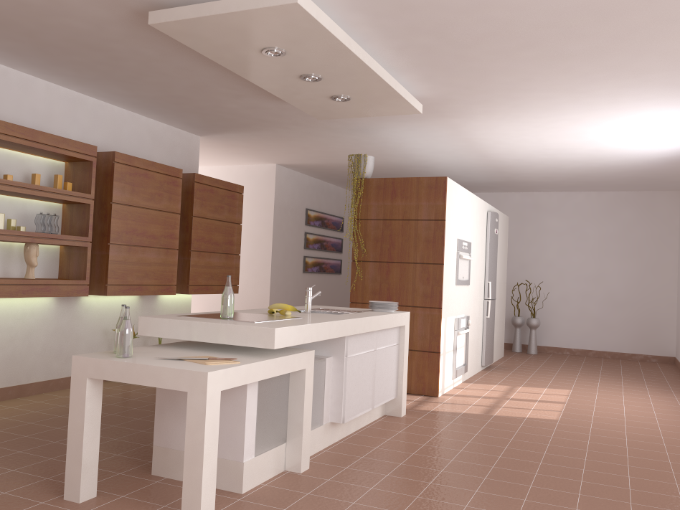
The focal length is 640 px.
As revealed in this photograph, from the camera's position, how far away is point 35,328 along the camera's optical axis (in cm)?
502

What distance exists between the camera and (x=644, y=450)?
4207 millimetres

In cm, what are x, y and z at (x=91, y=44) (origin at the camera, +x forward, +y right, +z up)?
(416, -163, 138)

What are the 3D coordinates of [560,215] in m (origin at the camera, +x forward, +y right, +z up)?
(9.89, 3.42, 0.61)

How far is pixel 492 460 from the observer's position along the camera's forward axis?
12.5ft

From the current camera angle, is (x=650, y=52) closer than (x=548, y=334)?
Yes

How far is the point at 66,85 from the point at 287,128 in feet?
6.88

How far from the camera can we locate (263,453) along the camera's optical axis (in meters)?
3.21

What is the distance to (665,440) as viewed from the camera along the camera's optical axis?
451 cm

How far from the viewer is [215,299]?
8.77m

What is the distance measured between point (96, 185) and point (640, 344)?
25.7ft

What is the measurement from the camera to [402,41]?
3873 millimetres

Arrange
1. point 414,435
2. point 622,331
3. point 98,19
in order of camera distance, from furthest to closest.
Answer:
point 622,331 > point 414,435 > point 98,19

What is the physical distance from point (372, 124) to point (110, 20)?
9.31 feet

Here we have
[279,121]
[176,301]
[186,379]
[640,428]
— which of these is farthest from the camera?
[176,301]

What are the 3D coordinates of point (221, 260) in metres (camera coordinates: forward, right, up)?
(6.72, -1.26, -0.06)

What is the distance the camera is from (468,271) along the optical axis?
6708mm

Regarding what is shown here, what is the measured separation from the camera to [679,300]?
8.84 metres

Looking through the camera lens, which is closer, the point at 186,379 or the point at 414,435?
the point at 186,379

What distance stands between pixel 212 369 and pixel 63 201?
295cm

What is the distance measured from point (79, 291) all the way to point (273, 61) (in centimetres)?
242

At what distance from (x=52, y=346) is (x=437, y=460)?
10.8 ft

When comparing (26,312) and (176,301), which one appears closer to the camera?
(26,312)
